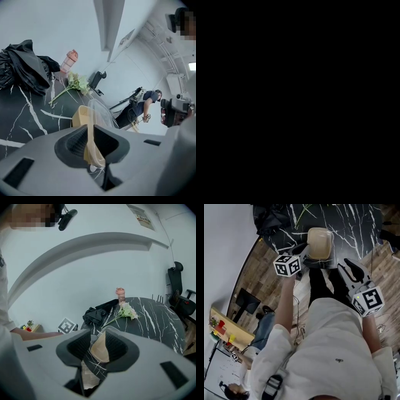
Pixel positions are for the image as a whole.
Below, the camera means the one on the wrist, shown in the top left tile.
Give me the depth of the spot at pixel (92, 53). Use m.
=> 0.788 m
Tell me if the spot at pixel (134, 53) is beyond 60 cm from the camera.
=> yep
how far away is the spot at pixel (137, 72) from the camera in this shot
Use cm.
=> 167.4 cm
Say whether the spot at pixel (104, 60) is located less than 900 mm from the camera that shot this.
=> nope
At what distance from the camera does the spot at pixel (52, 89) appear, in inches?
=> 6.9 in
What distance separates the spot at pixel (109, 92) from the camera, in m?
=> 1.881 m
